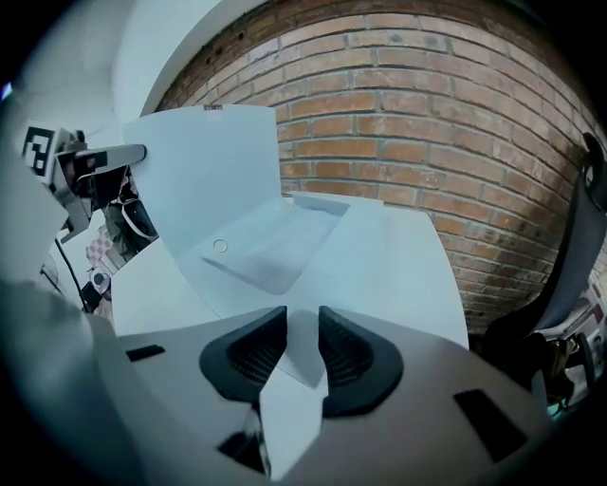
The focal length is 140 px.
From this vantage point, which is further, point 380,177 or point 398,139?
point 380,177

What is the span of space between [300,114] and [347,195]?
0.270 m

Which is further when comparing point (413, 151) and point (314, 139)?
point (314, 139)

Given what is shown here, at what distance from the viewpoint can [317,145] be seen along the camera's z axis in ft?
1.180

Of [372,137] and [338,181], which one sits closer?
[372,137]

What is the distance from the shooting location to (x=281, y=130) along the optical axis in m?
0.371

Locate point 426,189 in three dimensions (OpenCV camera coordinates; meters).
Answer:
(0.319, -0.131, 0.293)

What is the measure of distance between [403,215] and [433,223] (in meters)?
0.116

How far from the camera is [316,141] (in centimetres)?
35.5

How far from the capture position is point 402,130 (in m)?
0.246

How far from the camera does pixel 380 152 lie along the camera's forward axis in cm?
30.0

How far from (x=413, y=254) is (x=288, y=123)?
1.492 ft

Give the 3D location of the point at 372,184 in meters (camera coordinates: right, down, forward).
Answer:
(0.189, -0.152, 0.358)

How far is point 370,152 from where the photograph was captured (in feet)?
1.025

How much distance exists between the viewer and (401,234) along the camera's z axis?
258 millimetres

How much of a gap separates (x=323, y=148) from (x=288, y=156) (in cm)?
11.8

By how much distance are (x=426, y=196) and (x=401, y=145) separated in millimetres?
148

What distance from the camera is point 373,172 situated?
338 mm

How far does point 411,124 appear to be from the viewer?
229 mm

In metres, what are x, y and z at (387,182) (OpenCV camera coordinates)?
(0.224, -0.153, 0.336)
